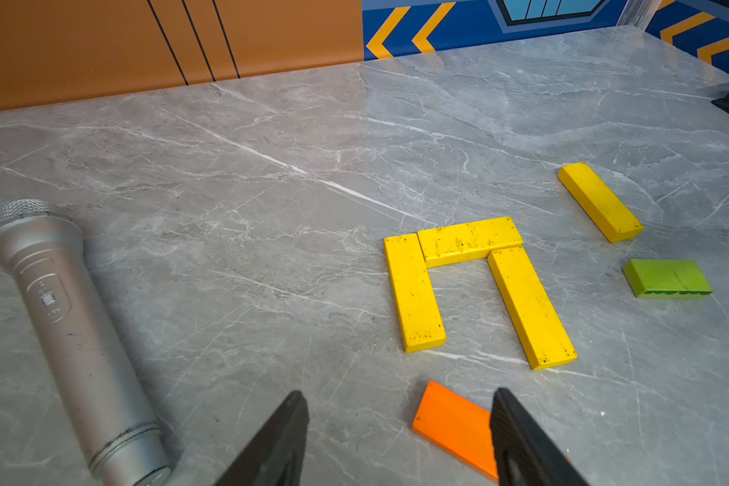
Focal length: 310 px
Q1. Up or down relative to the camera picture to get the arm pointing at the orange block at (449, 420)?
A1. Down.

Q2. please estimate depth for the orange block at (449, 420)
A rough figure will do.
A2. Approx. 19 cm.

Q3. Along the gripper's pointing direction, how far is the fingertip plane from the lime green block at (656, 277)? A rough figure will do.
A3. Approx. 15 cm.

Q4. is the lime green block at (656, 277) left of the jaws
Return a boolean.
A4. False

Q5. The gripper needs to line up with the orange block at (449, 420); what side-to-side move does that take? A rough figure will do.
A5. 3 cm to the right.

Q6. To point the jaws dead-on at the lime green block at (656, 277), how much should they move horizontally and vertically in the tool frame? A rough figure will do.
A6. 22 cm to the right, then 7 cm down.

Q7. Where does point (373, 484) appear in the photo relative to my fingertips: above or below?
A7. Below.

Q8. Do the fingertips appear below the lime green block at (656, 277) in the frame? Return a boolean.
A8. True.

